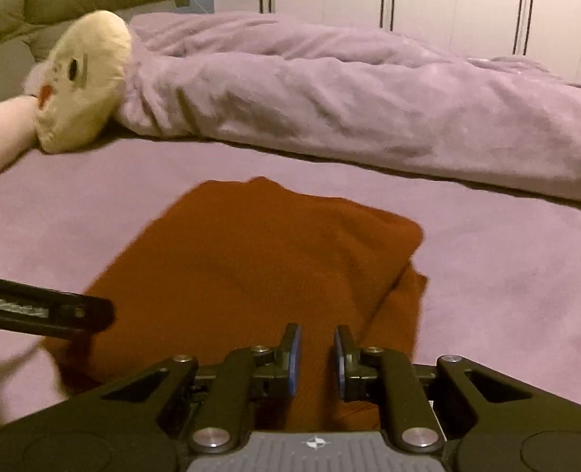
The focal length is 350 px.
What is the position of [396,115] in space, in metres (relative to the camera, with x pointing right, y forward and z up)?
(0.134, 0.423, 0.157)

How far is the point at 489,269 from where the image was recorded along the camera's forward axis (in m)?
0.285

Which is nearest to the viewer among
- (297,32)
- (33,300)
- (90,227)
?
(33,300)

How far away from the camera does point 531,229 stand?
32.5cm

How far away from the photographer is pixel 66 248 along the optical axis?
0.339 meters

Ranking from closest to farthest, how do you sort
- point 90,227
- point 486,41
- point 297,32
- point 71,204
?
point 90,227
point 71,204
point 297,32
point 486,41

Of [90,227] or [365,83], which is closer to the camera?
[90,227]

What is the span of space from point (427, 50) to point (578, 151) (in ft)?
1.150

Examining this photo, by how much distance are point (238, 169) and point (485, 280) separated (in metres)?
0.330

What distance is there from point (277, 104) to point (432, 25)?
175.1 cm

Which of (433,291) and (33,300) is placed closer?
(33,300)

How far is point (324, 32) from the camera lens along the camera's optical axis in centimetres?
63.1

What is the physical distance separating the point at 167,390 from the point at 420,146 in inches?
16.47

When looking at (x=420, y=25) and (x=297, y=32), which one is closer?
(x=297, y=32)

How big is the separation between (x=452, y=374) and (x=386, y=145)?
0.389 metres

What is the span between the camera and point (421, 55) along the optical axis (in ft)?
1.797

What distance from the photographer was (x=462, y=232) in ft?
1.083

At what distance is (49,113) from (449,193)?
2.340ft

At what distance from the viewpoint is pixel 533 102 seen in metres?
0.369

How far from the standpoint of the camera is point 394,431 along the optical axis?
0.185ft

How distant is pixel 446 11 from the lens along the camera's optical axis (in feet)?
5.086

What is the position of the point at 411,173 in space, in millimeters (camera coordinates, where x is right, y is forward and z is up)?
(154, 432, 81)

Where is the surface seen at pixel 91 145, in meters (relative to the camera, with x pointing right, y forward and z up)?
(-0.383, 0.585, 0.176)
